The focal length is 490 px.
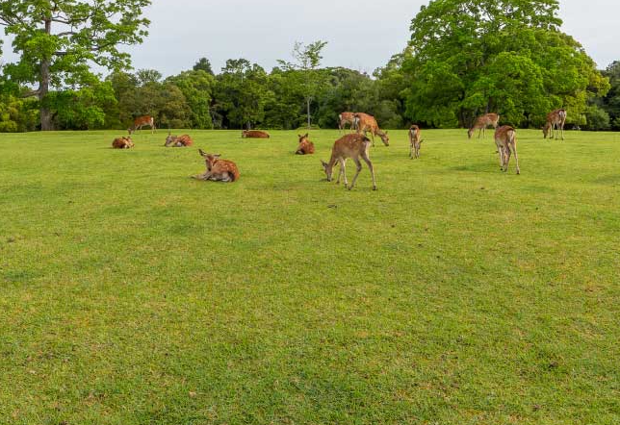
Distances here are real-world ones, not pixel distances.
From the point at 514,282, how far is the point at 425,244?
1.62 m

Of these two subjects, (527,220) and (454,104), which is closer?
(527,220)

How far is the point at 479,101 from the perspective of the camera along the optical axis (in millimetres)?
36870

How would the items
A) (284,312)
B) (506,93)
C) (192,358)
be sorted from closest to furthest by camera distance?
(192,358) → (284,312) → (506,93)

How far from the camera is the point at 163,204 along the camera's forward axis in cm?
978

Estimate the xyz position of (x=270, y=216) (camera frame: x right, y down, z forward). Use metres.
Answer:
(-0.68, 0.08, 8.59)

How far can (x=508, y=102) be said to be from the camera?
3739cm

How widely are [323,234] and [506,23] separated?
3997 cm

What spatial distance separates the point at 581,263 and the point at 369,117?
17.4 meters

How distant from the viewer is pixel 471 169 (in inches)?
526

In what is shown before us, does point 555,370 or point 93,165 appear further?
point 93,165

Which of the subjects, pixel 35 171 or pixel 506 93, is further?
pixel 506 93

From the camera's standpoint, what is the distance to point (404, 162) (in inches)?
602

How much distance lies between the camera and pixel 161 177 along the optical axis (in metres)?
13.1

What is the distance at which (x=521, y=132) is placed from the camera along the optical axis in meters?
27.4

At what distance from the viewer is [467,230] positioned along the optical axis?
7394 millimetres

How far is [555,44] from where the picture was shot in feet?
137

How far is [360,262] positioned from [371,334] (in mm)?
1888

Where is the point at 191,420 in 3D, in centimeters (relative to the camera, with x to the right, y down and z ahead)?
(-81, 144, 337)

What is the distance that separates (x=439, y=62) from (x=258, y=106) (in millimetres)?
38099

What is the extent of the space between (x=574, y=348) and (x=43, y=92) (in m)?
39.3

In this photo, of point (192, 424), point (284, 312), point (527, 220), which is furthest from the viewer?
point (527, 220)

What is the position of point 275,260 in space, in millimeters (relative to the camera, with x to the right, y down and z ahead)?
(-433, 621, 6363)
